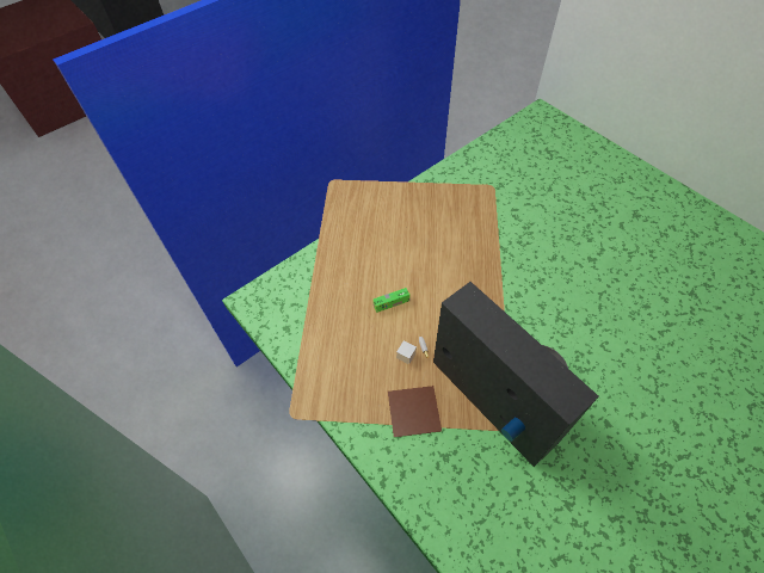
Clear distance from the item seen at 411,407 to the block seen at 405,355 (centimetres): 4
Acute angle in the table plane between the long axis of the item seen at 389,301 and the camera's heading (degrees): 70
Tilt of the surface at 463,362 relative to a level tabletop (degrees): 90
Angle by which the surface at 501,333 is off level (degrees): 0
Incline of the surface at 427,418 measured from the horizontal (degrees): 0
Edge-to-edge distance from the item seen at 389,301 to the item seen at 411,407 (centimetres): 15
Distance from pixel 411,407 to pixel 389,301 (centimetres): 19
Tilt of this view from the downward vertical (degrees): 34
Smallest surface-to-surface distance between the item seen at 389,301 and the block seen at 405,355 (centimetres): 8
